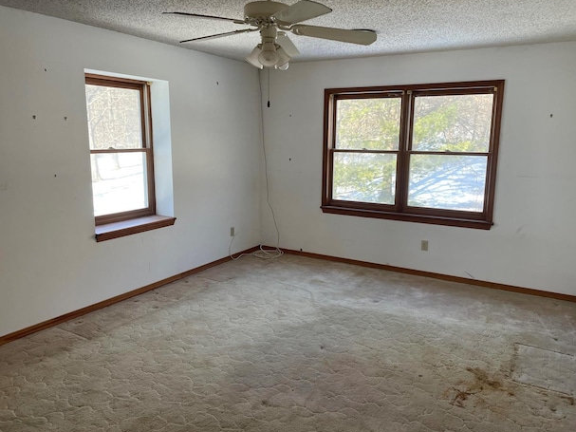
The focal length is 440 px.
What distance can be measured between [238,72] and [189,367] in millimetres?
3478

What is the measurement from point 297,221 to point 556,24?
3294mm

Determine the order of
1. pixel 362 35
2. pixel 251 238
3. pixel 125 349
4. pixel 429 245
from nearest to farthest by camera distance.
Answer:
pixel 362 35 < pixel 125 349 < pixel 429 245 < pixel 251 238

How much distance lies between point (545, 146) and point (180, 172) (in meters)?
3.51

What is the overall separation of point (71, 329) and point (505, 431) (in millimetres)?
3057

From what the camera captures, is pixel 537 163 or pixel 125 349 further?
pixel 537 163

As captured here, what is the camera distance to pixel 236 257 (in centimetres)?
538

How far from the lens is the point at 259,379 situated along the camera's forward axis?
2767mm

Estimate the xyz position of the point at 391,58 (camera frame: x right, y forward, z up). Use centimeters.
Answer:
(109, 463, 167)

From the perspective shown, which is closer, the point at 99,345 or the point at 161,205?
the point at 99,345

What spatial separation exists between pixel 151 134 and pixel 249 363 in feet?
8.45

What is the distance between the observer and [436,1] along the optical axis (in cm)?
274

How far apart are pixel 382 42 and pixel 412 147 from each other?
47.5 inches

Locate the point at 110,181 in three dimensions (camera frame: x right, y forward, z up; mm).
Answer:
(-1642, 4057, 316)

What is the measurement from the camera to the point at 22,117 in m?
3.13

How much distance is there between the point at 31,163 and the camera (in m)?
3.21

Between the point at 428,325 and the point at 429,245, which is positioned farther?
the point at 429,245

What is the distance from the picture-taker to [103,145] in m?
3.94

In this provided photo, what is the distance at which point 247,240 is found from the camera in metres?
5.61

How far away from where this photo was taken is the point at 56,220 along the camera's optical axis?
3420 millimetres

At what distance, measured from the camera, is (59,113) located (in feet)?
11.0

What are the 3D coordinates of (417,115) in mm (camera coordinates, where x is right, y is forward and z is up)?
(1363, 4629, 1062)

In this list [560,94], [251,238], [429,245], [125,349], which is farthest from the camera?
[251,238]
